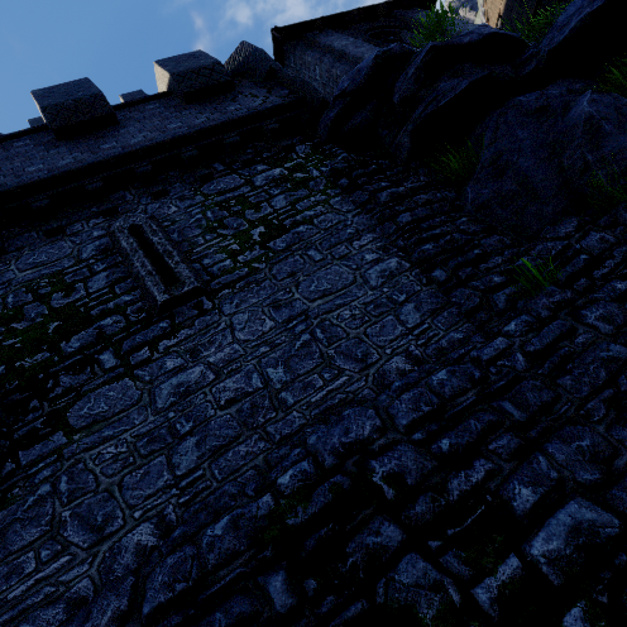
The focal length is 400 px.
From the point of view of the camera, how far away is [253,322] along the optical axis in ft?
19.1

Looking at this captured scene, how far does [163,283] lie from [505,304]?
16.4 feet

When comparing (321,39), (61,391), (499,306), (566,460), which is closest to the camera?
(566,460)

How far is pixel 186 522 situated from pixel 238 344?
2.34 meters

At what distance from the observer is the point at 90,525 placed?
13.1ft

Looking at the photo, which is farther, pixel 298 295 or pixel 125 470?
pixel 298 295

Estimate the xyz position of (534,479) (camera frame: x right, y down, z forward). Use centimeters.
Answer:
(202, 154, 366)

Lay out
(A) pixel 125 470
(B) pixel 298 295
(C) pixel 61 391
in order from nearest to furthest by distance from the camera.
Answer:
(A) pixel 125 470 < (C) pixel 61 391 < (B) pixel 298 295

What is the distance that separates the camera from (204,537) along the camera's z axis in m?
3.64

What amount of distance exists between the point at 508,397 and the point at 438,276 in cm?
228

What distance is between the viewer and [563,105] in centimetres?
742

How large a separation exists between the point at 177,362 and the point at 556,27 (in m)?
9.51

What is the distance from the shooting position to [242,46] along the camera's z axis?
11.7 metres

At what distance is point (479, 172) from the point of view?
7.41 meters

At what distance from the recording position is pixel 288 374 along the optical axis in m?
5.20

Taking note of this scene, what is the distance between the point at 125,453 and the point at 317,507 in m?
2.36

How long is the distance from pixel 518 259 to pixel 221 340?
458 centimetres

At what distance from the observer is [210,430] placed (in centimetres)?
469

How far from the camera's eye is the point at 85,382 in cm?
520

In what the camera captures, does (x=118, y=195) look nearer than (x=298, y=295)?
No

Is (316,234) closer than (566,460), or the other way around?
(566,460)

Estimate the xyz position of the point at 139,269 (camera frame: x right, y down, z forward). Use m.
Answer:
(-2.78, -0.67, 6.47)

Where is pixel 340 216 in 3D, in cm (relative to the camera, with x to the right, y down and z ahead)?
(48, -173, 750)
